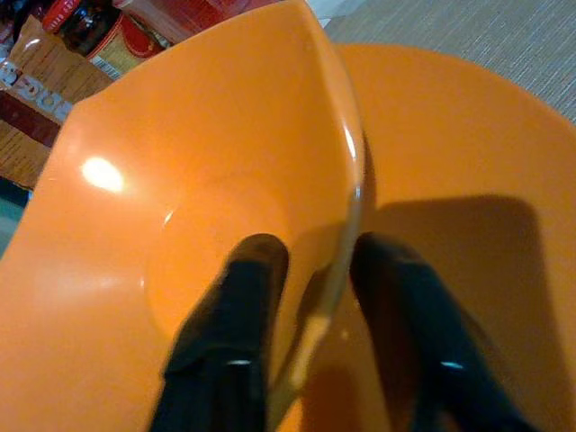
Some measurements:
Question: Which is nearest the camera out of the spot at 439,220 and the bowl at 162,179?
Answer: the spot at 439,220

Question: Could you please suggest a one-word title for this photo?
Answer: Grasp

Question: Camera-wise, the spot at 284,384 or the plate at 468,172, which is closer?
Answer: the spot at 284,384

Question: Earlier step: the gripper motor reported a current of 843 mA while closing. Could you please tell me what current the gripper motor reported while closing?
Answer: The gripper motor reported a current of 843 mA.

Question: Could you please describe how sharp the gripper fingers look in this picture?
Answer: Blurry and out of focus.

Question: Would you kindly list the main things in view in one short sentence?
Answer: There are two orange dishes, two dark gripper fingers, some jars and packaging, and a grey surface.

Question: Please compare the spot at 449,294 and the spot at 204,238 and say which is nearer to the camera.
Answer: the spot at 449,294

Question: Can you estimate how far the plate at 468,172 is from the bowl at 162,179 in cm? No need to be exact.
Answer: 16 cm

